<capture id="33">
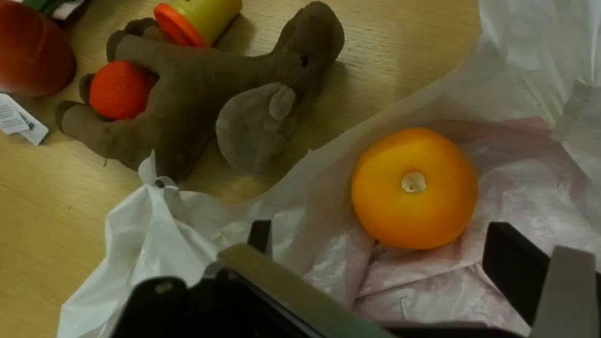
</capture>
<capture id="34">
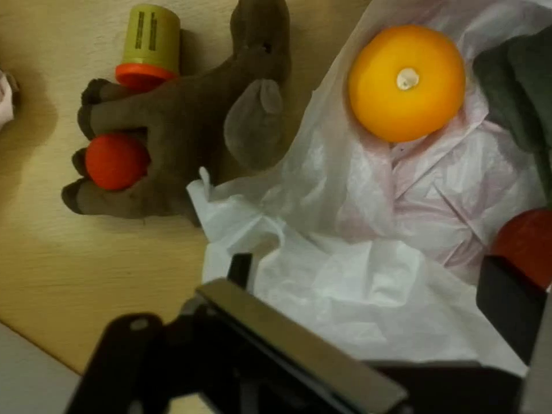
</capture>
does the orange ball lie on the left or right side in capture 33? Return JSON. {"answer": "left"}
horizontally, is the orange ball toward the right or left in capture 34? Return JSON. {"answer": "right"}
